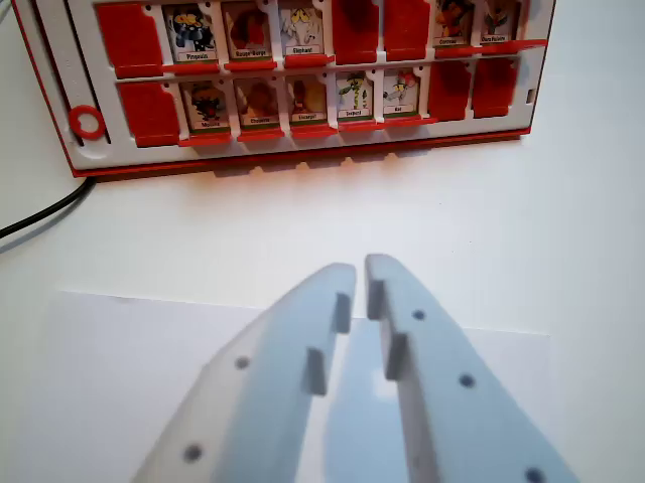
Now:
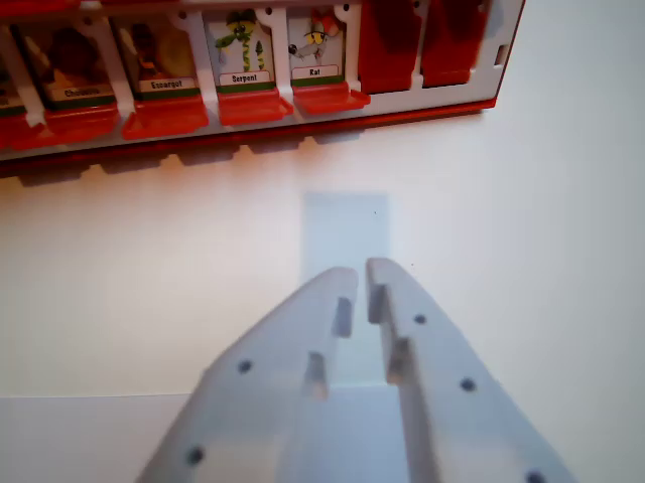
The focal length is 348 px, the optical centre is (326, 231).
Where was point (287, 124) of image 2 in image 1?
[378, 141]
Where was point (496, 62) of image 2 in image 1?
[527, 101]
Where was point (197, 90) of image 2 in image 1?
[324, 120]
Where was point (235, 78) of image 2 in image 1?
[347, 113]
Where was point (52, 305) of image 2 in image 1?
[227, 248]
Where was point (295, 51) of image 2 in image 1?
[386, 96]
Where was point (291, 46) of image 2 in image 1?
[384, 93]
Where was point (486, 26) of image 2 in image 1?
[517, 77]
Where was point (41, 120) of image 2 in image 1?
[238, 134]
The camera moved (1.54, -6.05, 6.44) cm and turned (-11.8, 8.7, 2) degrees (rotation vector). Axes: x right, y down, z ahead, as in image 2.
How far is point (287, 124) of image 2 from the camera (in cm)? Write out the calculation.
In image 1: (378, 141)
Lens distortion: small
Corrected for the turn = (378, 141) rotated by (11.8, -8.7, -2) degrees = (322, 59)
Parallax in y = 59 - 124 = -65 px
Pixels from centre = 59 - 231 = -172 px
Depth = (focal length * move down - pixels from centre * move ahead) / parallax = (348 * (-6.05) - (-172) * 6.44) / (-65) = (-2105.4 - (-1107.68)) / (-65) = -997.72 / (-65) = 15.3 cm
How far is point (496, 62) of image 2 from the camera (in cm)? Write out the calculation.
In image 1: (527, 101)
Lens distortion: small
Corrected for the turn = (527, 101) rotated by (11.8, -8.7, -2) degrees = (472, 18)
Parallax in y = 18 - 62 = -44 px
Pixels from centre = 18 - 231 = -213 px
Depth = (focal length * move down - pixels from centre * move ahead) / parallax = (348 * (-6.05) - (-213) * 6.44) / (-44) = (-2105.4 - (-1371.72)) / (-44) = -733.68 / (-44) = 16.7 cm
